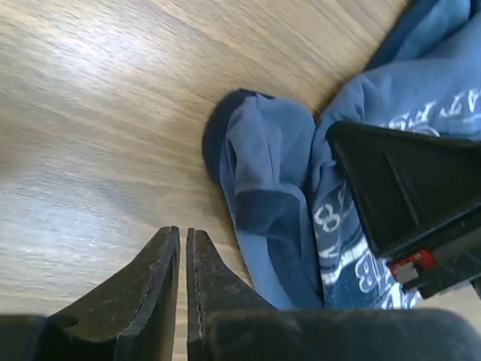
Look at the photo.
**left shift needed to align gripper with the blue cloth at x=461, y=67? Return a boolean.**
false

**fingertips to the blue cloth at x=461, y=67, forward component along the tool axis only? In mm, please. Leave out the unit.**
145

